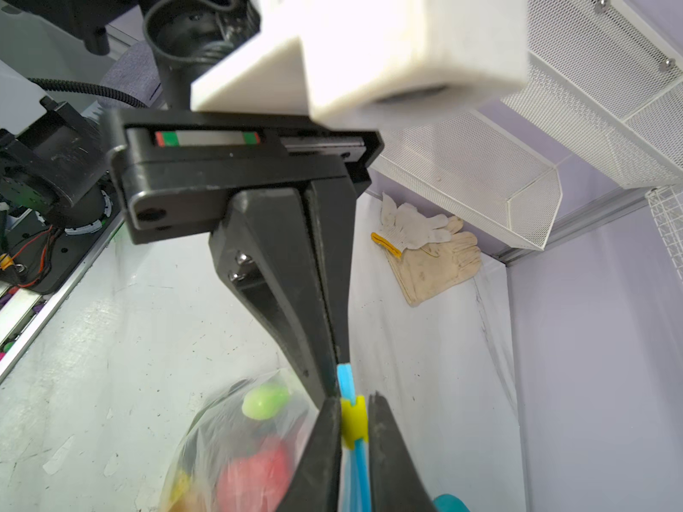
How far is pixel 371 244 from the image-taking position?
545 mm

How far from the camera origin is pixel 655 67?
328 mm

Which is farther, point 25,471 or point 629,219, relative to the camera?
point 629,219

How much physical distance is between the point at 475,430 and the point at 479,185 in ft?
1.309

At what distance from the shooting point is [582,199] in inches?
21.22

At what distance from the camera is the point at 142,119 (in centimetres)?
8.3

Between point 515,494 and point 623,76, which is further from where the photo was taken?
point 515,494

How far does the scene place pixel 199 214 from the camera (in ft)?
0.317

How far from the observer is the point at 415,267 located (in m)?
0.558

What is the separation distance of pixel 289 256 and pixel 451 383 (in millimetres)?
494

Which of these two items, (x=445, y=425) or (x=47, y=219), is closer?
(x=47, y=219)

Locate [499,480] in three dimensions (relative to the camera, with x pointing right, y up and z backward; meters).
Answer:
(0.255, -0.336, -0.462)

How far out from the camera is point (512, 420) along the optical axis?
51.4 centimetres

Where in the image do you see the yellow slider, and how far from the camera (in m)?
[352,420], 0.089 m

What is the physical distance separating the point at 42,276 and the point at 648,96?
76.1cm

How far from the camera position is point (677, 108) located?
0.321m

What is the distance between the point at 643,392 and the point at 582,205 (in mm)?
315

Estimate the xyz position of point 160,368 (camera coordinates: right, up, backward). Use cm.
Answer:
(-21.4, -12.5, -35.3)
